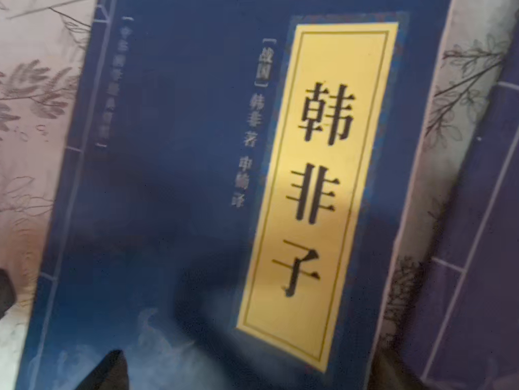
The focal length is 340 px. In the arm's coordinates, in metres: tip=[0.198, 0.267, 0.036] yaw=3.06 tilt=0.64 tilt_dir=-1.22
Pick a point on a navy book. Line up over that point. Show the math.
Navy book: at (190, 172)
Where the gripper would land: (260, 351)
Offset right in the picture ≈ -0.026 m
Offset up in the picture ≈ 0.054 m
Picture right, in the arm's axes = (cos(yaw), sin(yaw)) = (cos(3.06), sin(3.06)) = (-0.997, 0.082)
Picture up, in the arm's axes = (-sin(yaw), cos(yaw)) = (-0.082, -0.997)
Move = offset right × picture right + offset up × picture up = -0.026 × (-0.997, 0.082) + 0.054 × (-0.082, -0.997) = (0.021, -0.056) m
Target = tip + move = (0.198, 0.267) + (0.021, -0.056) = (0.219, 0.211) m
Distance to move = √(0.021² + (-0.056)²) = 0.060 m
Lined up before moving (within 0.02 m)? 0.060 ≥ 0.02, so no
